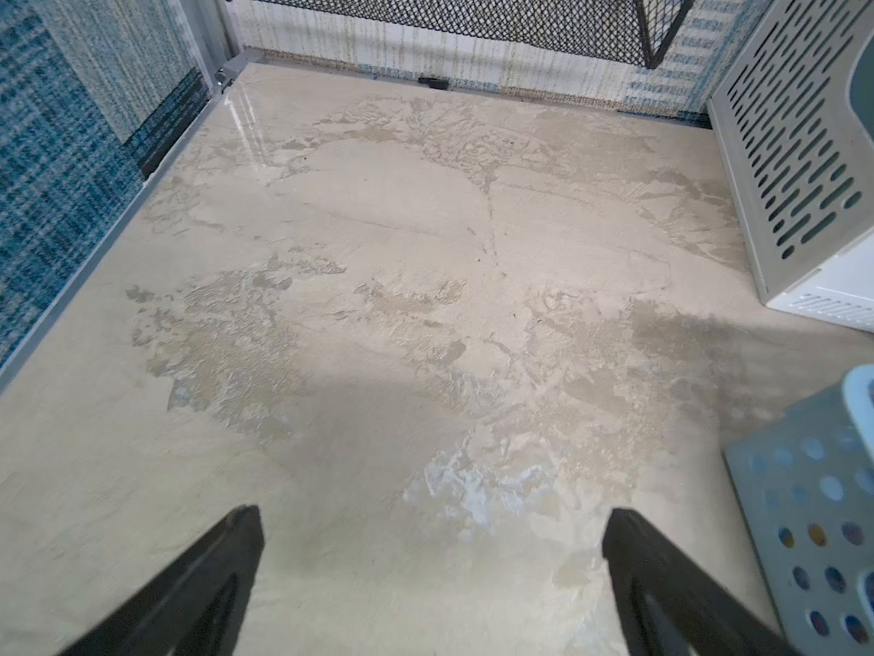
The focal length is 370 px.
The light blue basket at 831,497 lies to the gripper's right.
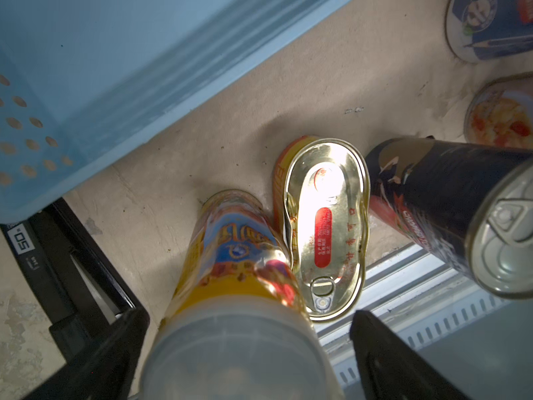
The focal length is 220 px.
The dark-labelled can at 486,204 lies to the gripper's right.
